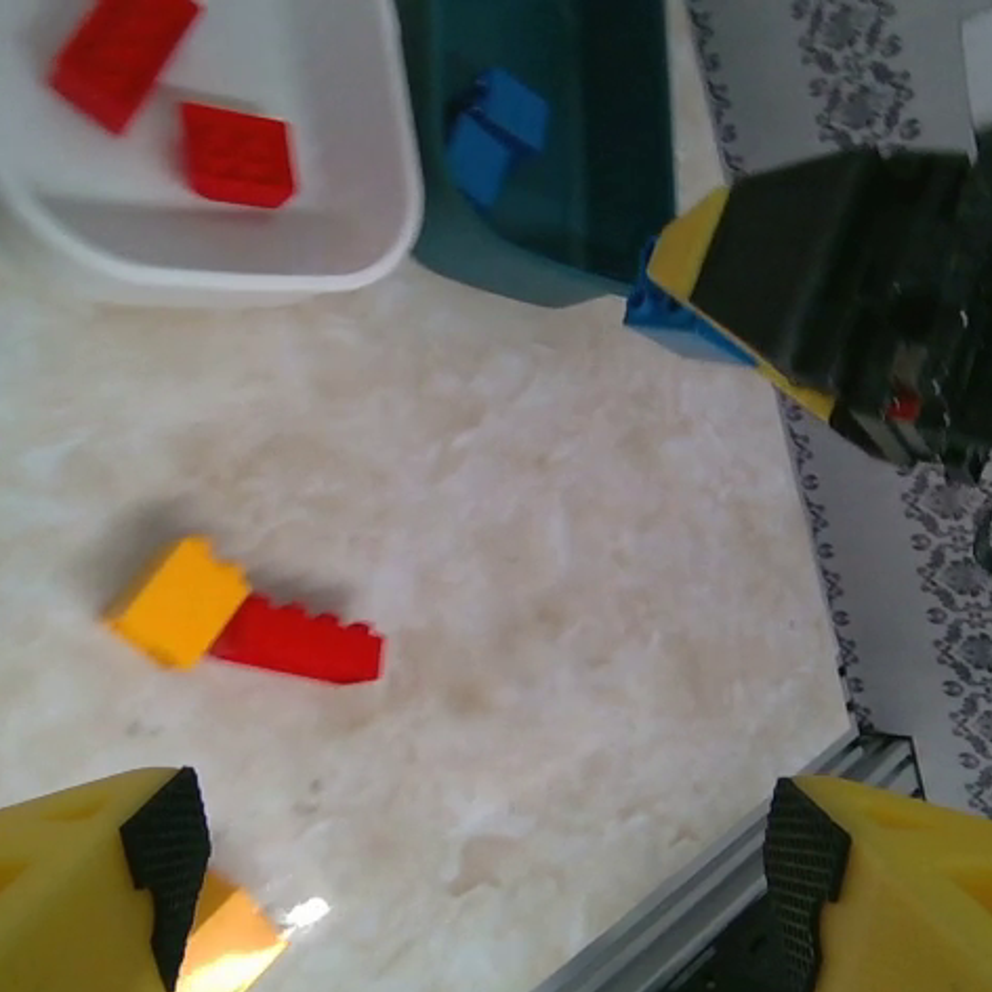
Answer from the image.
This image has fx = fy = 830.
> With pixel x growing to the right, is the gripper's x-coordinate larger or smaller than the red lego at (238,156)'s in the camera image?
Larger.
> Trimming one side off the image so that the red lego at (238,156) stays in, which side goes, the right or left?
Right.
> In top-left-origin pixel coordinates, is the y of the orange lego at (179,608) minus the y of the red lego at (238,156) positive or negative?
Positive.
